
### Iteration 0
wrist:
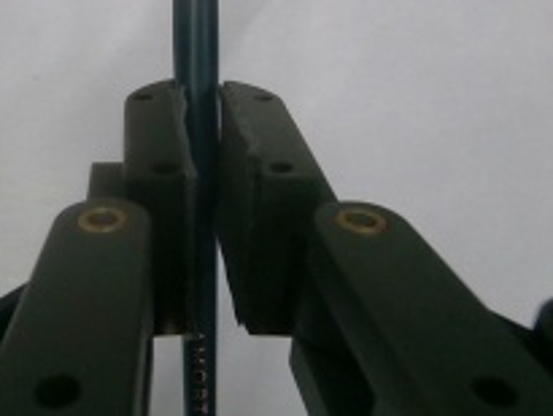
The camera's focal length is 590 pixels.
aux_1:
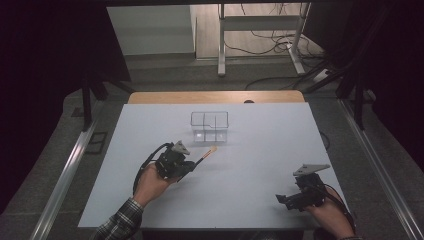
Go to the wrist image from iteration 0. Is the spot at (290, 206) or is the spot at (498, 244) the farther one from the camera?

the spot at (498, 244)

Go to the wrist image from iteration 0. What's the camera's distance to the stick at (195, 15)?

9.5 centimeters


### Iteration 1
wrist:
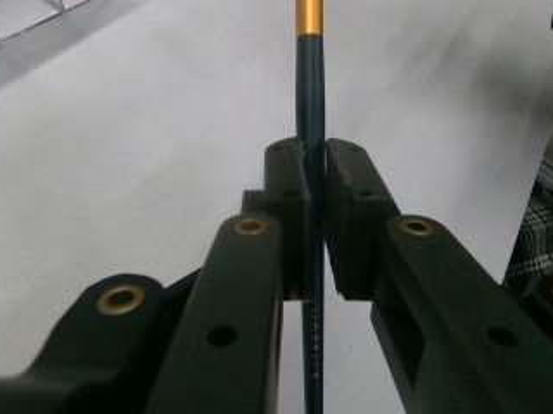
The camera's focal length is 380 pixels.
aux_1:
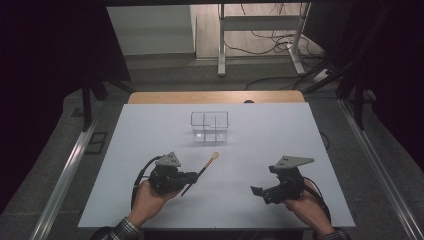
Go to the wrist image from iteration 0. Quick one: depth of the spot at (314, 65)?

18.4 centimeters

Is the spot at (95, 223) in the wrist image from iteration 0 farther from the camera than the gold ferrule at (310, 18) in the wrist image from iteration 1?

no

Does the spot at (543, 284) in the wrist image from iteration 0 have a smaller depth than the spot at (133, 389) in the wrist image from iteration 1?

no

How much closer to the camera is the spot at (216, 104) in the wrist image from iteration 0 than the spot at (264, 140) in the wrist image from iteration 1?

12.0 centimeters

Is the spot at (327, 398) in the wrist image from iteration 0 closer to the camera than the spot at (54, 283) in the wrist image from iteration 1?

yes

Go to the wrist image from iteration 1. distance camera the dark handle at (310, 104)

9.6 centimeters

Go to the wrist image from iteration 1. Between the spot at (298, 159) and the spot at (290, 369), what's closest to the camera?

the spot at (298, 159)

